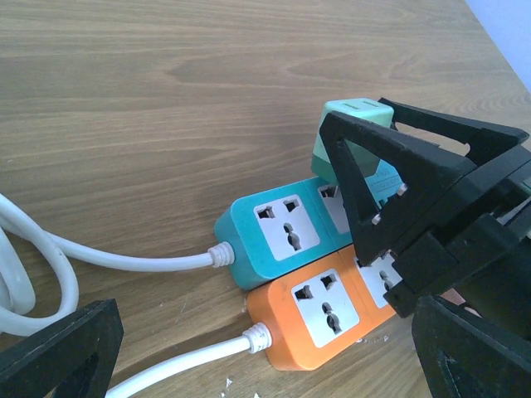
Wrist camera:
The true width of the orange power strip at pixel (316,310) is 6.1cm.
Seen from the camera, the orange power strip at pixel (316,310) lies at a depth of 17.3cm.
